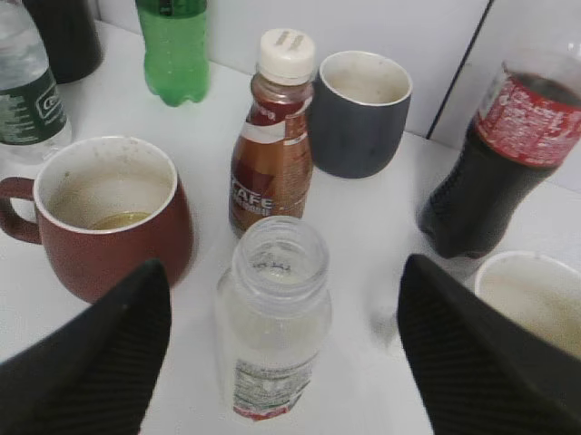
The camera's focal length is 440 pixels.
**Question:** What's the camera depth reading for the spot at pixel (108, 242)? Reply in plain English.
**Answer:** Roughly 23.6 centimetres from the viewpoint.

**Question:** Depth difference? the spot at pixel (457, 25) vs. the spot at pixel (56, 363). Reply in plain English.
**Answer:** Roughly 29.8 centimetres.

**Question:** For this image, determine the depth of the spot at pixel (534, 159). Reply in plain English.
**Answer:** Roughly 26.6 centimetres from the viewpoint.

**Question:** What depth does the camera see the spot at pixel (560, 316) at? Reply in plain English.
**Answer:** Roughly 26.5 centimetres.

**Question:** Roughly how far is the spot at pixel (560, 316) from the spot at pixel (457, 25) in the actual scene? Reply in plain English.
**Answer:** Roughly 24.0 centimetres.

